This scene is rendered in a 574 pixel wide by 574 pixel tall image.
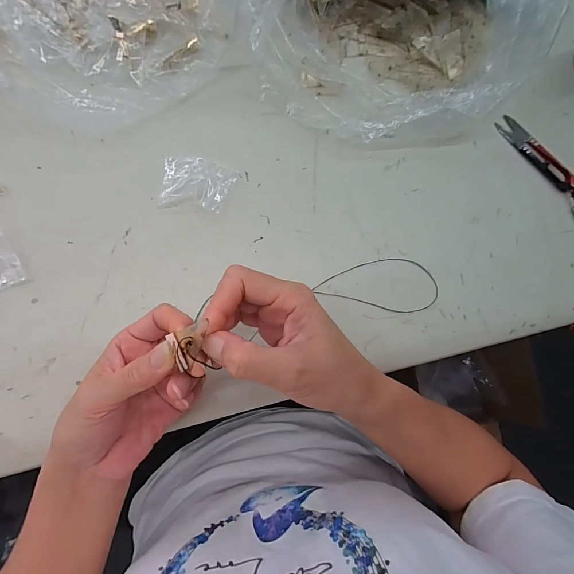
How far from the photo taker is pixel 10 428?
26.7 centimetres

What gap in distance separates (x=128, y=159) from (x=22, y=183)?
9.1cm

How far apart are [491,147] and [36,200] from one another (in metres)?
0.45

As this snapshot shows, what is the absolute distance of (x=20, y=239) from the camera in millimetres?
278

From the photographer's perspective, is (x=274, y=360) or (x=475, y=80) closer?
(x=274, y=360)

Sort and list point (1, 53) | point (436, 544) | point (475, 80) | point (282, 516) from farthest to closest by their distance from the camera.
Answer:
point (475, 80), point (1, 53), point (282, 516), point (436, 544)

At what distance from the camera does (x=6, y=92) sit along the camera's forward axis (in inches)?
11.54

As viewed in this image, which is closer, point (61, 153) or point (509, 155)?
point (61, 153)

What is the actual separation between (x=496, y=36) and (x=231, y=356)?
0.40 metres

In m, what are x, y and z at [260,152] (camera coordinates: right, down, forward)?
(-0.026, -0.132, 0.314)

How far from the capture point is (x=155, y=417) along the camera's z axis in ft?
0.80

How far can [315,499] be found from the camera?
0.26 m

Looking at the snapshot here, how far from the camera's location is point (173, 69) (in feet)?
1.02

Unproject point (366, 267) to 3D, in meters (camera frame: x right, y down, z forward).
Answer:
(0.077, -0.019, 0.309)

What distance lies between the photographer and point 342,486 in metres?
0.27

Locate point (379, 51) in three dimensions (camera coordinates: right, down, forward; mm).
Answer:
(99, -251, 337)

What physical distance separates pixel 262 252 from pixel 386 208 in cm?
13.1

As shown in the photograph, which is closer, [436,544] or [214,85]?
[436,544]

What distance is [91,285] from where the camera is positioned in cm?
28.4

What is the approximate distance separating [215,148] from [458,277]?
271 mm

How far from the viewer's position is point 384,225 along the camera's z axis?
31.5 cm

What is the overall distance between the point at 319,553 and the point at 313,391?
4.65 inches

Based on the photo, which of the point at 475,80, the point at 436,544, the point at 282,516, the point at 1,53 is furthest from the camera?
the point at 475,80
